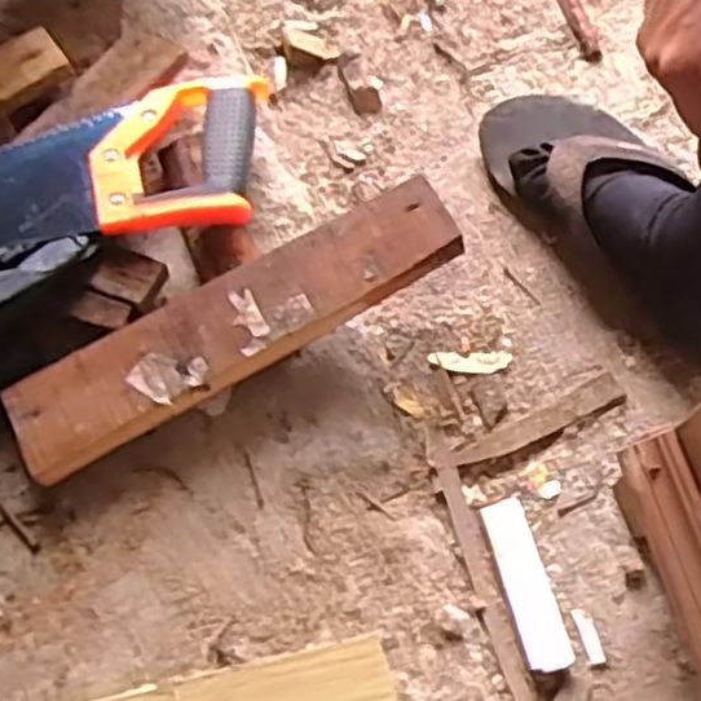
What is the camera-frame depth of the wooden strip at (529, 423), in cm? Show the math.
Opposite edges: (453, 463), (618, 384)
Actual size across the view ≈ 13.2 cm
Apparent size = sqrt((618 - 453)^2 + (463 - 384)^2) = 183 px
Focal length ≈ 880 px
Distance = focal length * actual size / apparent size = 880 * 13.2 / 183 = 63.5 cm
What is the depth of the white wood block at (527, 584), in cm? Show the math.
Opposite edges: (498, 501), (555, 671)
Actual size across the view ≈ 11.9 cm
Apparent size = sqrt((555 - 498)^2 + (671 - 501)^2) = 179 px
Distance = focal length * actual size / apparent size = 880 * 11.9 / 179 = 58.5 cm
